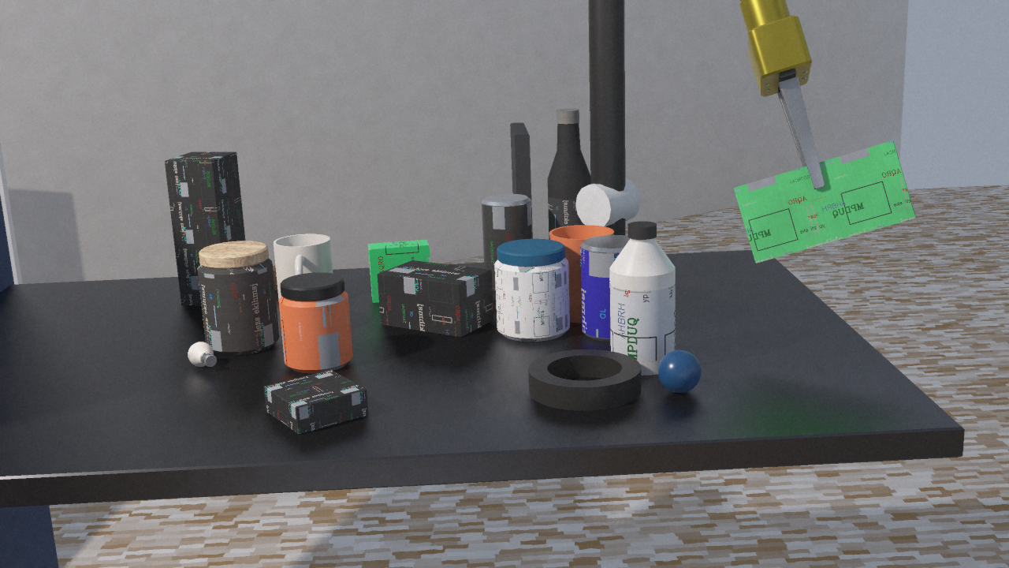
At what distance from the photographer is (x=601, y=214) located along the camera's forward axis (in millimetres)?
1467

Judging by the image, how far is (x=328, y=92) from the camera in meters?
4.521

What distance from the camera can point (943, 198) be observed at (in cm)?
587.5

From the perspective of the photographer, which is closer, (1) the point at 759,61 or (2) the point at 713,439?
(2) the point at 713,439

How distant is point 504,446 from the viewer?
40.90 inches

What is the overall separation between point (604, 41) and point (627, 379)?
49.2 cm

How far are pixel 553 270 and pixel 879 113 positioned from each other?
549.4 centimetres

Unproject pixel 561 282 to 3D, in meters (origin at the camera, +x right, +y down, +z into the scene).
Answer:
(0.066, -0.002, 1.316)

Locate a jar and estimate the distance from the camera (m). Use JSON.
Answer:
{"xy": [532, 289], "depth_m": 1.302}

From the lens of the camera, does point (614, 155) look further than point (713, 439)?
Yes

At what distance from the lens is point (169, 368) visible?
128.3 centimetres

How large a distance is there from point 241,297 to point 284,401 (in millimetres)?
239

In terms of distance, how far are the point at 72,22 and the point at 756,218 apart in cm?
331.1

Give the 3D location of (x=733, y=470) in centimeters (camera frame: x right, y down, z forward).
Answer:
(56.9, 46.3, 284.7)

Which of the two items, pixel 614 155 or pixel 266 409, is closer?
pixel 266 409

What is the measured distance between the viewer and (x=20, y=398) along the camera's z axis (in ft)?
3.955

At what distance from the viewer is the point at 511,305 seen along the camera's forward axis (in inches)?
51.76

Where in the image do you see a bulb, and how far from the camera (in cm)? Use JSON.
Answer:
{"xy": [202, 355], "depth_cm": 126.4}

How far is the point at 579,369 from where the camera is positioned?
1203mm
